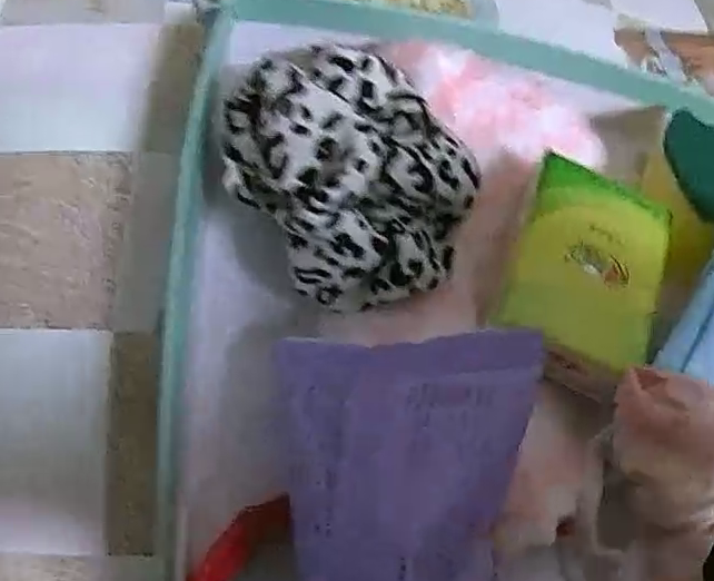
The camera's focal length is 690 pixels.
**please estimate depth for the spot at pixel (409, 557)
I need it in centimeters. Tell me briefly.**
Estimated at 12cm.

**Is the spot at pixel (269, 517) nearer to the point the photo was taken from than the spot at pixel (664, 155)?**
yes

**Hey, which is nearer the camera, the spot at pixel (523, 365) or the spot at pixel (66, 258)? Tell me briefly.**
The spot at pixel (523, 365) is closer to the camera.

**Need depth of the spot at pixel (28, 67) from the camera. I need it in centimeters. Tell me briefly.**
Maybe 21cm.

**the depth at the spot at pixel (102, 178) (centimeters)? Tell me briefly.**
Its depth is about 20cm.

**So how far is the spot at pixel (102, 178) from the spot at pixel (409, 557) (centimeters)? Tell me briefly.**
Looks like 15cm.

